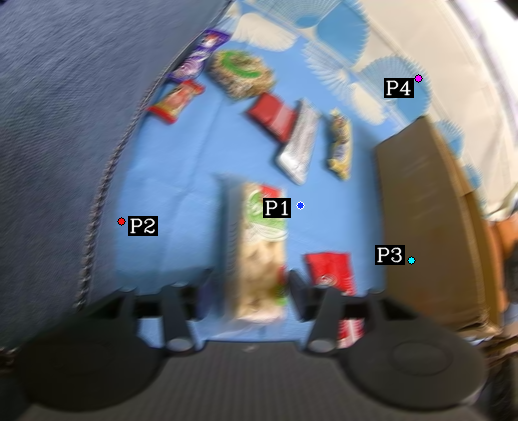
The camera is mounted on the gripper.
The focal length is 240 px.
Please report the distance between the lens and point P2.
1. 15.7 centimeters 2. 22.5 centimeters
1

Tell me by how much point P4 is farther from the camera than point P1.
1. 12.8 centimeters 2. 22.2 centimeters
2

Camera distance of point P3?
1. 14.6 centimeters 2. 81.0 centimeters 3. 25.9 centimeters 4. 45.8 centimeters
3

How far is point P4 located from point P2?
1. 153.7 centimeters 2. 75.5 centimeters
2

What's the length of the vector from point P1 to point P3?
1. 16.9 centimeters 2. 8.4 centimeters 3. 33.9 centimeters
1

